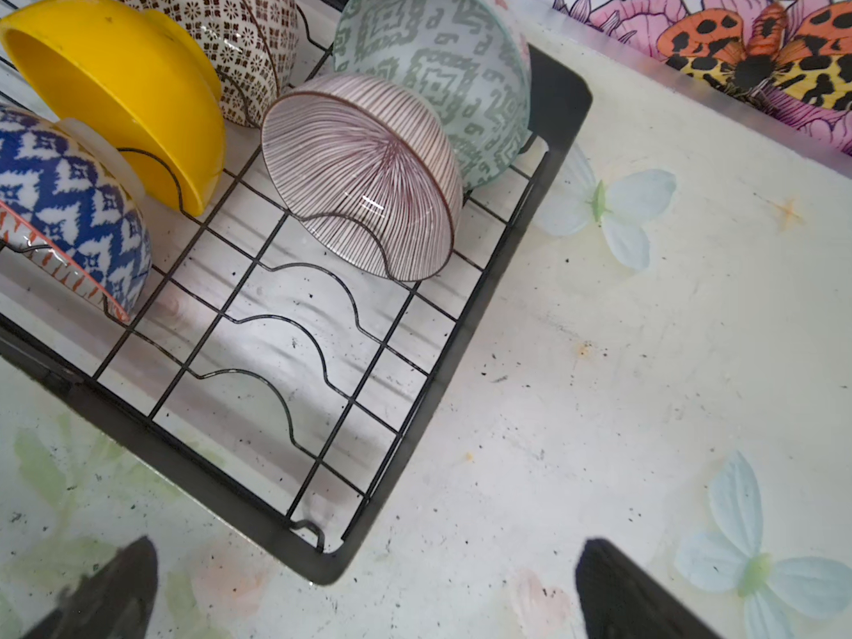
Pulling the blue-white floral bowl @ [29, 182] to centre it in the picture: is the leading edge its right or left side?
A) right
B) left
A
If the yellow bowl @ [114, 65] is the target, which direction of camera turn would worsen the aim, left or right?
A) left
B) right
B
